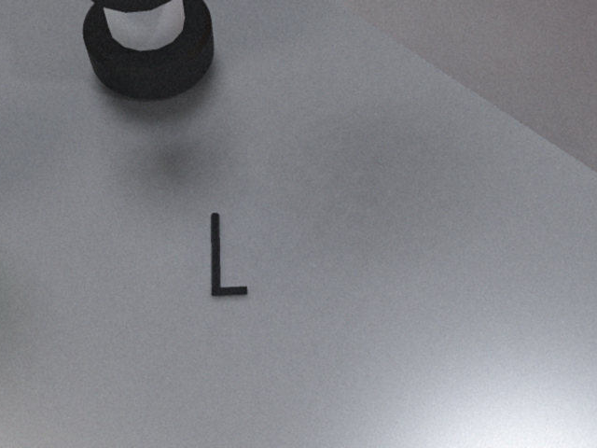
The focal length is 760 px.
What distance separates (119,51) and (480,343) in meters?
0.32

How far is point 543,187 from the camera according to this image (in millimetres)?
545

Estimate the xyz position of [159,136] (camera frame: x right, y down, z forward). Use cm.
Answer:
(-10.2, -6.4, 55.7)

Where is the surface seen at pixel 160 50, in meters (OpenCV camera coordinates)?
(-0.100, -0.126, 0.551)

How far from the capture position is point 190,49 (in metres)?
0.55

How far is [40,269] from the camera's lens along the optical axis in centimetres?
50.3

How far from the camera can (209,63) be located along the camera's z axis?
582mm

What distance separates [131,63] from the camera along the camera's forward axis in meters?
0.55

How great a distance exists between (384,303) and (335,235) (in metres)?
0.06

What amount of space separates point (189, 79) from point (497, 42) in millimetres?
1070

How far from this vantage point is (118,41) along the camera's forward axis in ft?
1.81

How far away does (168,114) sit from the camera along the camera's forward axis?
56.7 cm

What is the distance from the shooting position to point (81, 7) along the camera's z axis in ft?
2.02

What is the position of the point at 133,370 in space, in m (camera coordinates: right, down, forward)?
(-0.102, 0.091, 0.472)

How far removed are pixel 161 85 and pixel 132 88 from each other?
22 mm

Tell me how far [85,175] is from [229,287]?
0.14 meters

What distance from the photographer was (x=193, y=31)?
1.841ft
